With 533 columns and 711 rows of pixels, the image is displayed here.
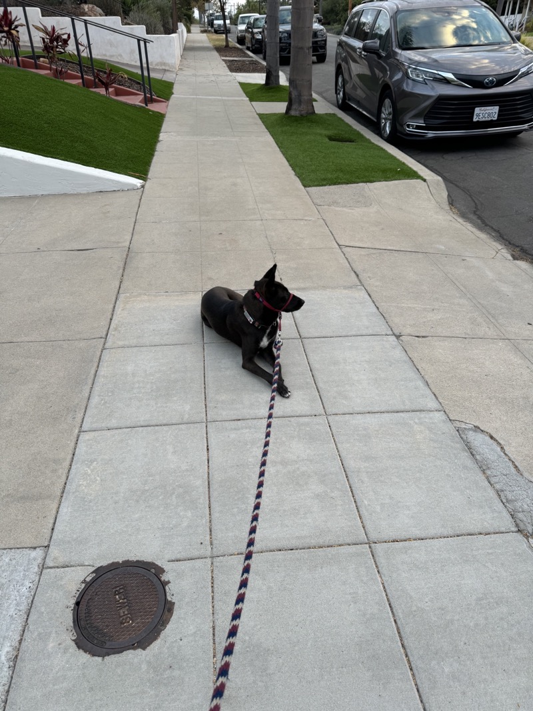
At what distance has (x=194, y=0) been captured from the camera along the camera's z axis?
43500 millimetres

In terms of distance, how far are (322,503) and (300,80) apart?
1209cm

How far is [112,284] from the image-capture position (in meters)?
5.59

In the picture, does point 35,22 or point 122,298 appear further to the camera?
point 35,22

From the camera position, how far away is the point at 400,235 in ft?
22.7

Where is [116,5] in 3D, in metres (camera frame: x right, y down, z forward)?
(-6.25, -14.54, 22.83)

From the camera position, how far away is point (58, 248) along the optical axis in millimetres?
6297

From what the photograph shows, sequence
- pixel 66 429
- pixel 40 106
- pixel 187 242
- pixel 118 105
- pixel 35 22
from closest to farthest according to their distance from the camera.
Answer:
1. pixel 66 429
2. pixel 187 242
3. pixel 40 106
4. pixel 118 105
5. pixel 35 22

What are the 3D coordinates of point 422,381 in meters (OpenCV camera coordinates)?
(1.19, 0.20, 4.17)

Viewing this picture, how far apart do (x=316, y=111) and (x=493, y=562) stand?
13.5 meters

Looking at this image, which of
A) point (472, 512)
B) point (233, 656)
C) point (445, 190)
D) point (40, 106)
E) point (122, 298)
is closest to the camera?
point (233, 656)

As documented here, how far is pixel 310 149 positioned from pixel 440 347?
282 inches

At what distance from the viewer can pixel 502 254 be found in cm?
646

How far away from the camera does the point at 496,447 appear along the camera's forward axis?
353cm

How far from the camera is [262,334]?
4090mm

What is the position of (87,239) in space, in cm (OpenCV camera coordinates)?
(-214, -139, 657)

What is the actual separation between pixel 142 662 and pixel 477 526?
183 centimetres

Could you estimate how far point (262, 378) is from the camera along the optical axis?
411 centimetres

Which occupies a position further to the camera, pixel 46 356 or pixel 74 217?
pixel 74 217

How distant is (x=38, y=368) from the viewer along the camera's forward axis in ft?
14.0

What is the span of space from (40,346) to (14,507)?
183cm

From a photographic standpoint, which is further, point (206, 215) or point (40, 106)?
point (40, 106)

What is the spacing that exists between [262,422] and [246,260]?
279 cm
